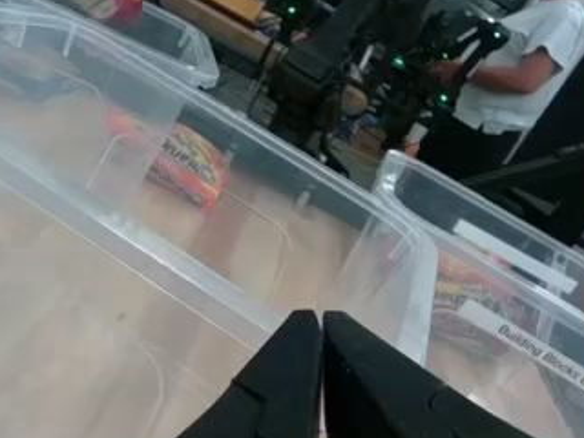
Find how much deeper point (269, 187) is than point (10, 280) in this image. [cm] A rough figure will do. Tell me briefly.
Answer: Looks like 14 centimeters.
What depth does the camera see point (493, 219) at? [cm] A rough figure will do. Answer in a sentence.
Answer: It's roughly 51 centimeters from the lens.
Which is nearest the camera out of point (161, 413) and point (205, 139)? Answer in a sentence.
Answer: I'd say point (161, 413).
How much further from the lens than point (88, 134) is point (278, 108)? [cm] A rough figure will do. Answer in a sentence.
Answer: Point (278, 108) is farther by 37 centimeters.
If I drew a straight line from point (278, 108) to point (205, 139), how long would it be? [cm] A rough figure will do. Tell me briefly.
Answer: 39 centimeters
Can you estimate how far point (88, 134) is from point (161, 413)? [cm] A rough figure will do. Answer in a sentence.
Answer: It's about 22 centimeters.
